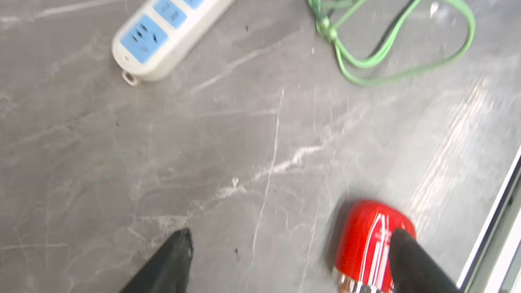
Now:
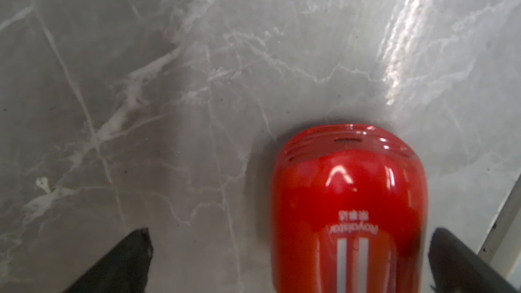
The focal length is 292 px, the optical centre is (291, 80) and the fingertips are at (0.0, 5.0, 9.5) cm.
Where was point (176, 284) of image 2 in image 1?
[265, 271]
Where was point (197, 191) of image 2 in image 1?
[303, 215]
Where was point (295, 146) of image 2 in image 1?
[361, 204]
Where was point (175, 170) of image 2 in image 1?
[297, 199]
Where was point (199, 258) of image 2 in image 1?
[286, 258]
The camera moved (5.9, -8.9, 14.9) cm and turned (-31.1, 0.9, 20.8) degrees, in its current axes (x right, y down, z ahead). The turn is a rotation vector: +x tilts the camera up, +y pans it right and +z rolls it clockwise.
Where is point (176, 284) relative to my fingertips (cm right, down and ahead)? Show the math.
Match in image 1: (265, 271)
Lens distortion: small
Without the rotation = (265, 271) rotated by (31.1, -0.9, -20.8) degrees = (297, 92)
Disparity in y = 92 − 284 = -192 px
Pixels from centre = 92 − 80 = 12 px
Depth = (focal length × move down − pixels from centre × move ahead) / disparity = (292 × (-8.9) − 12 × 14.9) / (-192) = (-2598.8 − 178.8) / (-192) = -2777.6 / (-192) = 14.5 cm
Right of the camera ≈ -5.7 cm
Down from the camera ≈ 9.5 cm
From the fingertips = (right, down, depth) − fingertips = (-5.7, 9.5, 14.5) − (0.0, 5.0, 9.5) = (-5.7, 4.5, 5.0) cm
Is that point where the fingertips would close? no
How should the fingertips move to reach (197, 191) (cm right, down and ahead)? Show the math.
Match in image 1: (303, 215)
Lens distortion: small
Without the rotation = (303, 215) rotated by (31.1, -0.9, -20.8) degrees = (313, 40)
Disparity in y = 40 − 191 = -151 px
Pixels from centre = 40 − 80 = -40 px
Depth = (focal length × move down − pixels from centre × move ahead) / disparity = (292 × (-8.9) − (-40) × 14.9) / (-151) = (-2598.8 − (-596)) / (-151) = -2002.8 / (-151) = 13.3 cm
Right of the camera ≈ -4.2 cm
Down from the camera ≈ 4.7 cm
From the fingertips = (right, down, depth) − fingertips = (-4.2, 4.7, 13.3) − (0.0, 5.0, 9.5) = (-4.2, -0.3, 3.8) cm
Is that point where the fingertips would close? no
